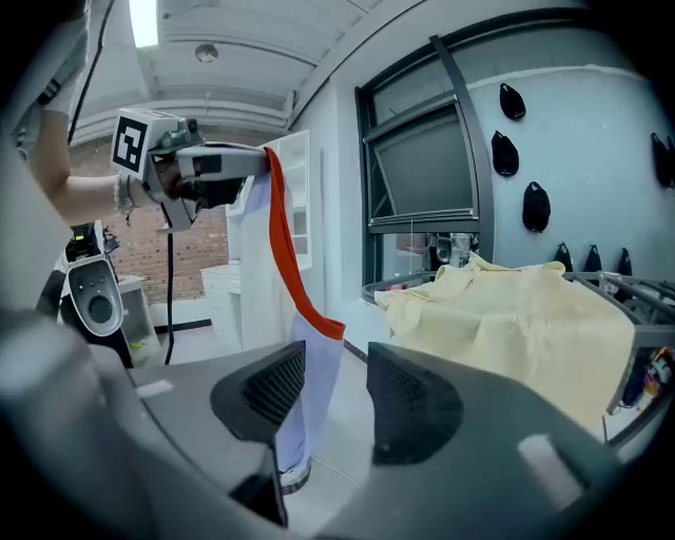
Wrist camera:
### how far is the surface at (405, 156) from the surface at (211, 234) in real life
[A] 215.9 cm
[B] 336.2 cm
A

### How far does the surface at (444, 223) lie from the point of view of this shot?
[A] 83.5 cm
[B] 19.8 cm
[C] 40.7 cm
A

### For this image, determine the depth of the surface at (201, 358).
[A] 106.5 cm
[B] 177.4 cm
A

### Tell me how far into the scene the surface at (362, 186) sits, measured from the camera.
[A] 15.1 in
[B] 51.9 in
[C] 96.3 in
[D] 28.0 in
B

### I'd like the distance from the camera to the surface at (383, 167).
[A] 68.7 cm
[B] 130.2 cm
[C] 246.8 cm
B

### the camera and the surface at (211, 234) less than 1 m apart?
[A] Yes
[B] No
B

